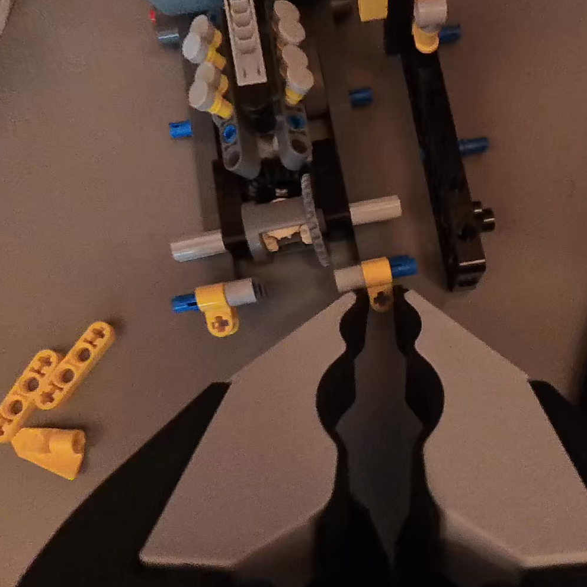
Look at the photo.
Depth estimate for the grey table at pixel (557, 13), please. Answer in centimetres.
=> ~18.0 cm.
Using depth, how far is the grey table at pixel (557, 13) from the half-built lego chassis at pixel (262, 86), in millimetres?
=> ~131 mm.
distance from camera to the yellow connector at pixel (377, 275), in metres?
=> ~0.135 m.
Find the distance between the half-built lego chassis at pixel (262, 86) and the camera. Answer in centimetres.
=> ~13.7 cm.
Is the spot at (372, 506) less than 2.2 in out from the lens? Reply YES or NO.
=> NO.
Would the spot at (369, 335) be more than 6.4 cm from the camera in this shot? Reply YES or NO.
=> YES.
